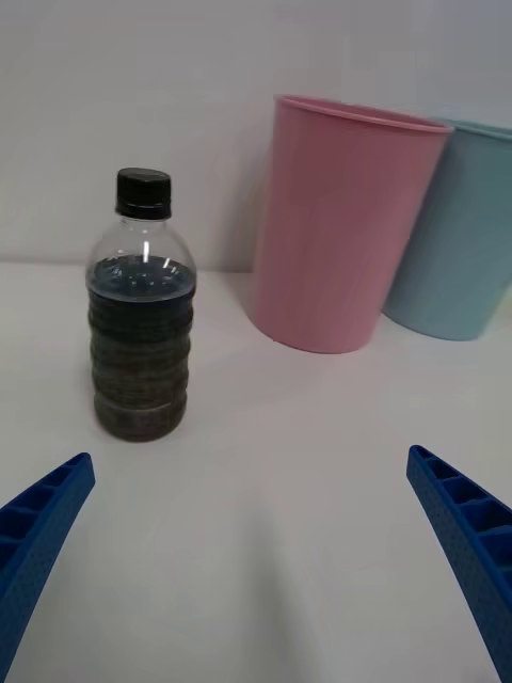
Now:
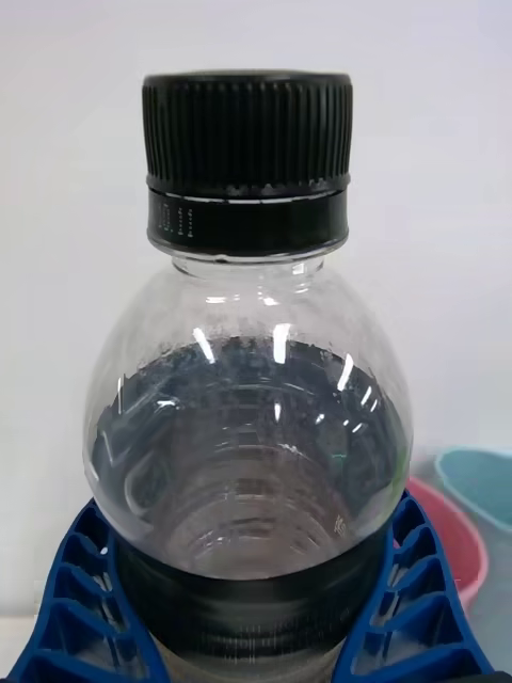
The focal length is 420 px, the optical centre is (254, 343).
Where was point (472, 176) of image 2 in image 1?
out of view
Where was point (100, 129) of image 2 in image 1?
out of view
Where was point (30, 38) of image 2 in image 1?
out of view
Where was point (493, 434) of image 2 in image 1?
[493, 101]
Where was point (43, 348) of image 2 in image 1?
out of view
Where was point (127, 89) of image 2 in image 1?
out of view
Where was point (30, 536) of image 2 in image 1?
[88, 182]
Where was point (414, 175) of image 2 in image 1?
out of view
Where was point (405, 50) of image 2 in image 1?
out of view
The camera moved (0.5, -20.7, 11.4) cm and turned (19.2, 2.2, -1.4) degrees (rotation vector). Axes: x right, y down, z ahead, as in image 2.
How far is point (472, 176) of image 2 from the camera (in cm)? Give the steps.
Same point in image 1: out of view, so can't triangulate
Estimated depth ≈ 38.6 cm
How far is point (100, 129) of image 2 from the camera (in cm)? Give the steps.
Same point in image 1: out of view, so can't triangulate
Estimated depth ≈ 31.7 cm
